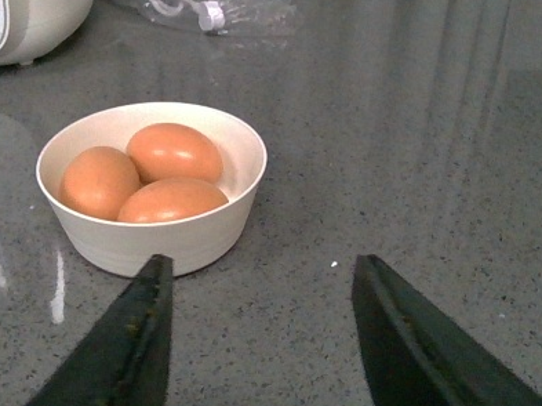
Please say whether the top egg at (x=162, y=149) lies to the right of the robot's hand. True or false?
False.
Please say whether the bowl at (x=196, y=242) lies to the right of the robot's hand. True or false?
False.
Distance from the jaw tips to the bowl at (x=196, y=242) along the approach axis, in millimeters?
120
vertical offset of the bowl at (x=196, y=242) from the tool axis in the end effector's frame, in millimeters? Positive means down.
94
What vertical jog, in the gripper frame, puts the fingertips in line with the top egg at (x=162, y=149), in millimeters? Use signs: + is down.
84
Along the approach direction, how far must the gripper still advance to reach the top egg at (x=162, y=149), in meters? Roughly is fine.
0.19
